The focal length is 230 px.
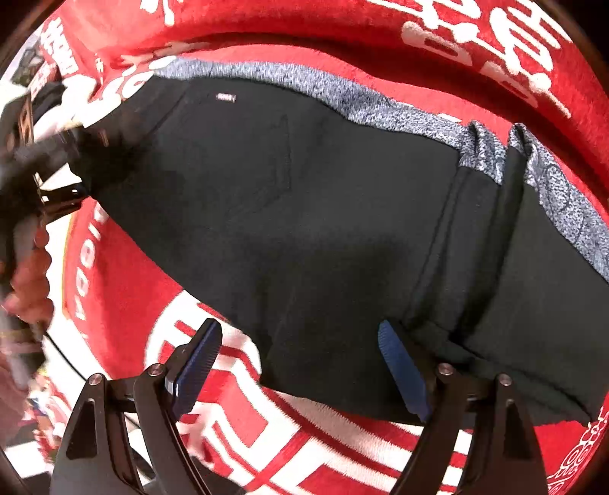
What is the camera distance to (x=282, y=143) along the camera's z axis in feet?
0.452

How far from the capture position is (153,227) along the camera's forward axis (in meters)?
0.145

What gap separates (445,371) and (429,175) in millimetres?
101

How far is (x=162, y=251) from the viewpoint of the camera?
14.2 cm

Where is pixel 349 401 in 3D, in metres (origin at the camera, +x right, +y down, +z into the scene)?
(0.025, 0.069, 0.098)

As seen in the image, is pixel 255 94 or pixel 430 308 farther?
pixel 255 94

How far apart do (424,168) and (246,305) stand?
12.8cm

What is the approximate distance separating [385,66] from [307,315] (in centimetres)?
25.1

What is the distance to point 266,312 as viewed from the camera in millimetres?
122

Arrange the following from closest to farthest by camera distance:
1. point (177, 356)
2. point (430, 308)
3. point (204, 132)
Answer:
point (177, 356) → point (430, 308) → point (204, 132)

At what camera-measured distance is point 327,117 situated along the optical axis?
0.451ft

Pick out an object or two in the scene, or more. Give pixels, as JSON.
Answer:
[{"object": "red patterned cloth", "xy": [438, 76]}]

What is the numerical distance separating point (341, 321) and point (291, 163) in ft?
0.313

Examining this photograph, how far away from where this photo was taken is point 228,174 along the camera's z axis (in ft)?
0.463

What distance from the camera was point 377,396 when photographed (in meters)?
0.094

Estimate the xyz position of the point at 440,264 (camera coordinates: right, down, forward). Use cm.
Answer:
(6.8, 0.3, 9.9)

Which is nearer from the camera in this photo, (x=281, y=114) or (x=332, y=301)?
(x=332, y=301)

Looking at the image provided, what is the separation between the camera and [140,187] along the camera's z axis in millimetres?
152
